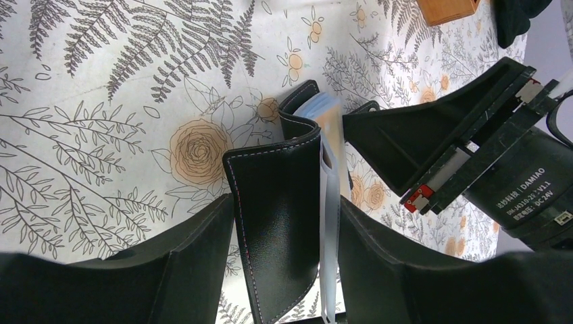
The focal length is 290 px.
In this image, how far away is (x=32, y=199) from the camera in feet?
0.41

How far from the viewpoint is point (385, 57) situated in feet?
0.94

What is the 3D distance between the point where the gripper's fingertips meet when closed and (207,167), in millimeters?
57

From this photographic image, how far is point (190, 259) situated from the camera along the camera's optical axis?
8.3 cm

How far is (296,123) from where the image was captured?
6.74 inches

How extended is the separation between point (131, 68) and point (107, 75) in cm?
1.2

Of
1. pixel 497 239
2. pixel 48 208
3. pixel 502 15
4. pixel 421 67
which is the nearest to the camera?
pixel 48 208

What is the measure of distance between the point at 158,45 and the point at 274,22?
8.3 cm

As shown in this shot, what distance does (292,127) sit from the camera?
0.572ft

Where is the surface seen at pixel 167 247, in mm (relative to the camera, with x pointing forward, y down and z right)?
(81, 23, -34)

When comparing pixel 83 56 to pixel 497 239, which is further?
pixel 497 239

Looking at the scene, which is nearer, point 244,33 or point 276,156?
point 276,156

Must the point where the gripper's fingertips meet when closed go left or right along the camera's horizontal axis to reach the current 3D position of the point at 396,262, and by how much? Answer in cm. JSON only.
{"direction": "right", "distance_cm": 2.8}

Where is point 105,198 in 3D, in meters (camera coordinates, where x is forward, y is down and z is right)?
(0.144, 0.017, -0.091)

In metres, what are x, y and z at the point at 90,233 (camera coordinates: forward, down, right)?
(0.141, 0.033, -0.096)

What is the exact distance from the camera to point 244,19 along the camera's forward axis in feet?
0.61

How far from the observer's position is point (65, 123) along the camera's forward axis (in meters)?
0.13

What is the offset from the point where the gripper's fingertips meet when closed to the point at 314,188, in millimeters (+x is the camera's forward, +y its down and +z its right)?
(2, -7, 16)

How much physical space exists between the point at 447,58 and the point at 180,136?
36.3cm

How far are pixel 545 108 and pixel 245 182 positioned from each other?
0.480 feet

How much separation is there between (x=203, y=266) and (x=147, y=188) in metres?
0.08

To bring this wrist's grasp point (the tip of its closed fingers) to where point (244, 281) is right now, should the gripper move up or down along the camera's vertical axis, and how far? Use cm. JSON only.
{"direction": "down", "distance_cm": 6.1}

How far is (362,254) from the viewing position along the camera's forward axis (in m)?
0.09

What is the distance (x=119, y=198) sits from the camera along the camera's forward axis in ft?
0.48

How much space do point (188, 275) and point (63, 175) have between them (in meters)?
0.09

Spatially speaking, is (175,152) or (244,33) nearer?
(175,152)

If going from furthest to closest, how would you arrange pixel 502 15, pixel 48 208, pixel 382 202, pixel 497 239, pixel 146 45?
pixel 497 239 > pixel 502 15 > pixel 382 202 > pixel 146 45 > pixel 48 208
